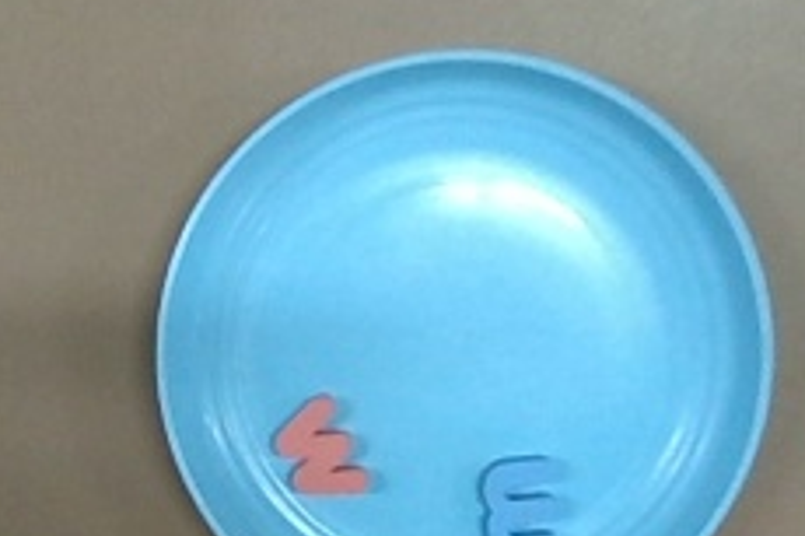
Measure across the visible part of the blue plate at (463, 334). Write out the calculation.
Physical span: about 19.6 cm
Edges: (159, 355), (771, 355)
Span in the image = 771 - 159 = 612 px
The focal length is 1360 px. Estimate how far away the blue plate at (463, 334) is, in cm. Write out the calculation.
Distance = focal length * physical span / span in the image = 1360 * 19.6 / 612 = 43.6 cm
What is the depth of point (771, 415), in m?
0.46
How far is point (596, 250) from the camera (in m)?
0.44
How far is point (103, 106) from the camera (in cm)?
44.0
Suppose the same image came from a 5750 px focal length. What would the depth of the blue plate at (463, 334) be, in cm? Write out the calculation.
Distance = focal length * physical span / span in the image = 5750 * 19.6 / 612 = 184.2 cm
